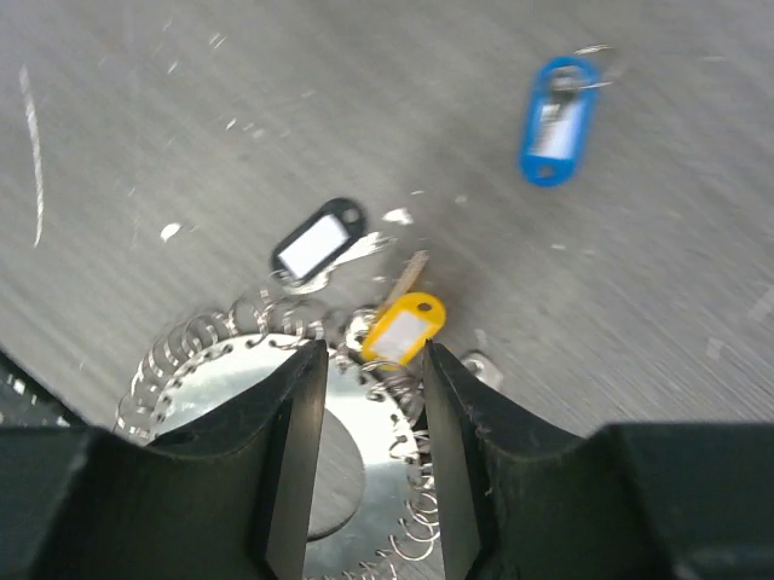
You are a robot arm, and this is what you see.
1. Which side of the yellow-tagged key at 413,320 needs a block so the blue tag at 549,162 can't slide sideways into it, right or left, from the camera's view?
right
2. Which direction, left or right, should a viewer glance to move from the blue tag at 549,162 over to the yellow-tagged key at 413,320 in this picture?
left
